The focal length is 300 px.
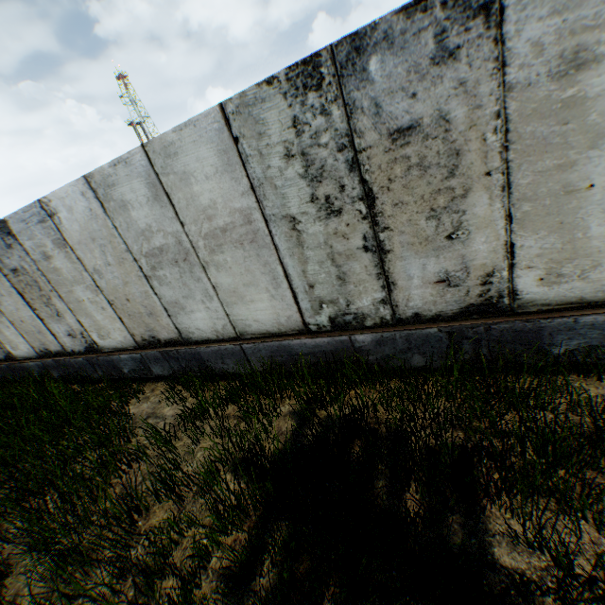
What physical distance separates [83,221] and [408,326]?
502 centimetres

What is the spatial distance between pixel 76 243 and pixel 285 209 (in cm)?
380

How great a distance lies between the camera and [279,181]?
3371 mm

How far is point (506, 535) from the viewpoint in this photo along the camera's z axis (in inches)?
93.4

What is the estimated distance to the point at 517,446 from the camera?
292 centimetres

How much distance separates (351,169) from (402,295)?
1.53 m

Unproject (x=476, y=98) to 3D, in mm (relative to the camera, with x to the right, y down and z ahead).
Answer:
(1438, -1680, 2494)

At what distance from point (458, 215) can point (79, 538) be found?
5448 mm

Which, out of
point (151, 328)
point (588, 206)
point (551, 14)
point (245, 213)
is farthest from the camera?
point (151, 328)

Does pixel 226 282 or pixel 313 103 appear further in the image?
pixel 226 282

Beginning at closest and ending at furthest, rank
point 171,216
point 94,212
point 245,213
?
point 245,213 < point 171,216 < point 94,212

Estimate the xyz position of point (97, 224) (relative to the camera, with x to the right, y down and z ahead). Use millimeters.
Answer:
(-3105, -1183, 4590)

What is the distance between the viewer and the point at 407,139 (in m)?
2.79

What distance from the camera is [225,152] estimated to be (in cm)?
340

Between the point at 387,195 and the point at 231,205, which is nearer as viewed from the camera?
the point at 387,195

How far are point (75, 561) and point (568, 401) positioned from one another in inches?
221

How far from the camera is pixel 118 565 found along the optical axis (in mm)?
2996

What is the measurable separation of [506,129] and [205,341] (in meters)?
4.78

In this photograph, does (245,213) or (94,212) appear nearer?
(245,213)

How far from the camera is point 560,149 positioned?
8.17 feet

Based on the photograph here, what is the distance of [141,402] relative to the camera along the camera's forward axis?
5.85 metres

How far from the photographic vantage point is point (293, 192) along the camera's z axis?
338 cm

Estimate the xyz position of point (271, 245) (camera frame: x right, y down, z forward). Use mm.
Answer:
(-387, -720, 3811)
